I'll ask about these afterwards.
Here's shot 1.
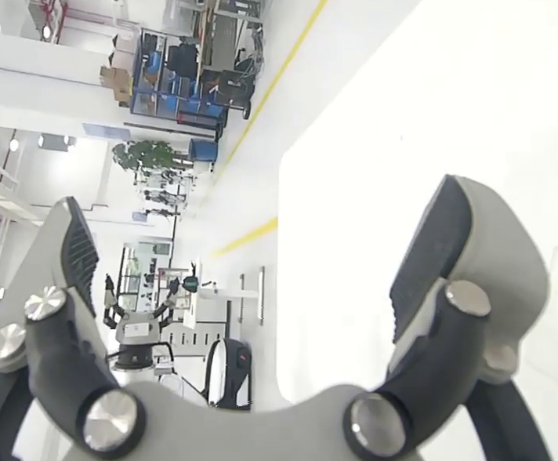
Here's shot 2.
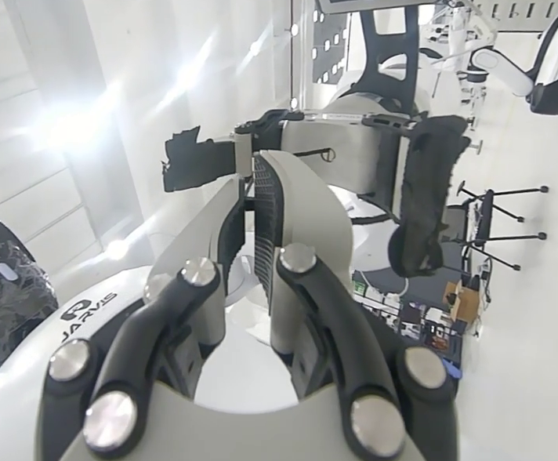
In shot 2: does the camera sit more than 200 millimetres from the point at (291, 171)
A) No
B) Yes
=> A
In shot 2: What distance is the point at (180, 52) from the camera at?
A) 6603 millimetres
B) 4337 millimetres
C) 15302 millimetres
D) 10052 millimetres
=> B
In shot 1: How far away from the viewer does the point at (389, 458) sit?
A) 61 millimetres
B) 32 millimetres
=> A
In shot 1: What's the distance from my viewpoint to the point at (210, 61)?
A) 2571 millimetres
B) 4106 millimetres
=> B
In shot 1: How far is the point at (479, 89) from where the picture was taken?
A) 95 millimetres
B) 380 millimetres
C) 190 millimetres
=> B
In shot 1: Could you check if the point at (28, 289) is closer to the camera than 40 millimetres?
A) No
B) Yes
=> A
